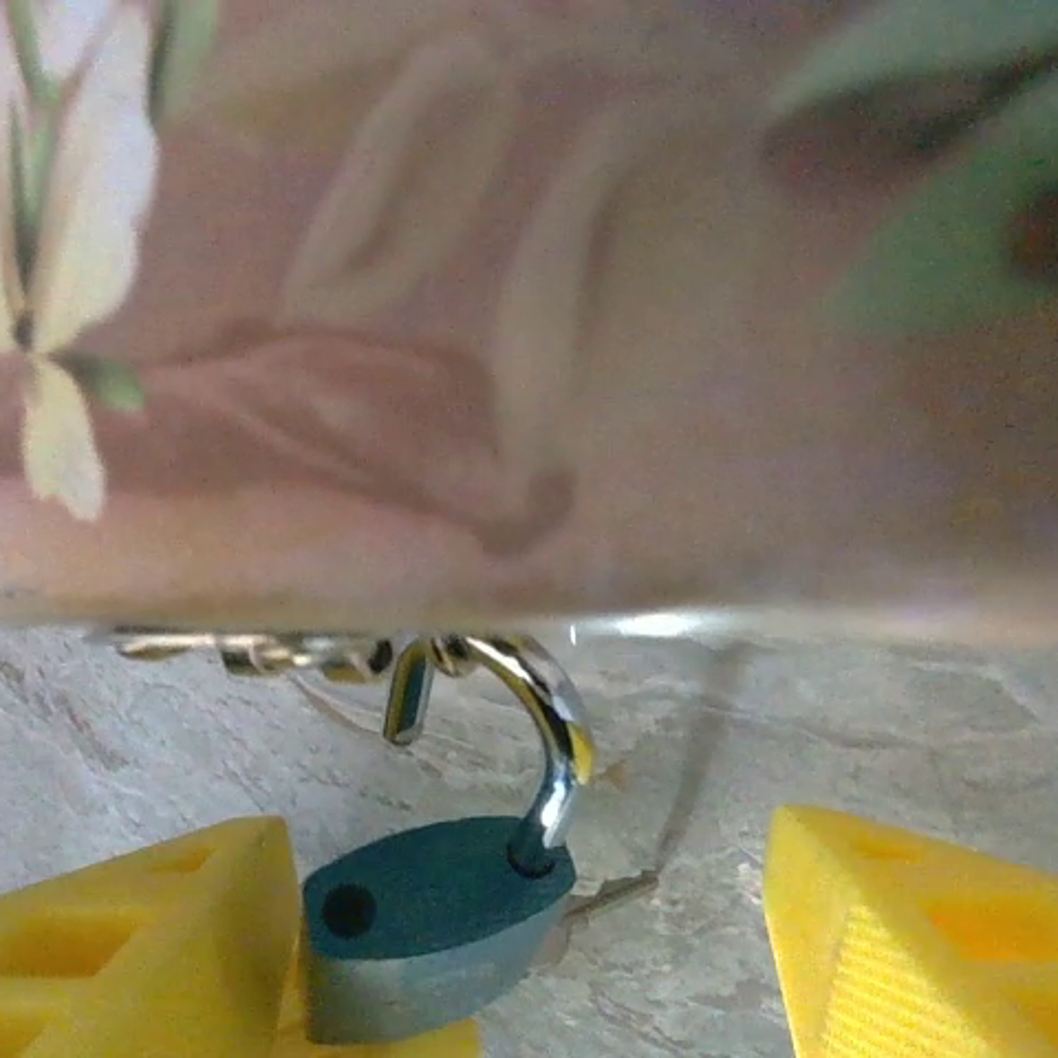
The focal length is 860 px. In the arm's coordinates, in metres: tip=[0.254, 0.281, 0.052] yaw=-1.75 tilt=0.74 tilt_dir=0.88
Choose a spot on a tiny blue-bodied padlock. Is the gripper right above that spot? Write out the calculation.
Tiny blue-bodied padlock: pixel (419, 929)
Spot straight below the gripper: (530, 855)
Error right in the picture ≈ -0.003 m
Error up in the picture ≈ -0.004 m
Picture right, in the arm's axes = (cos(yaw), sin(yaw)) = (cos(-1.75), sin(-1.75)) = (-0.178, -0.984)
Picture up, in the arm's axes = (-sin(yaw), cos(yaw)) = (0.984, -0.178)
Move = error right * picture right + error up * picture up = -0.003 * (-0.178, -0.984) + (-0.004) * (0.984, -0.178) = (-0.003, 0.004) m
Target = tip + move = (0.254, 0.281) + (-0.003, 0.004) = (0.251, 0.285) m
Length of the move = sqrt((-0.003)^2 + 0.004^2) = 0.005 m
Lined up (within 0.02 m)? 0.005 < 0.02, so yes
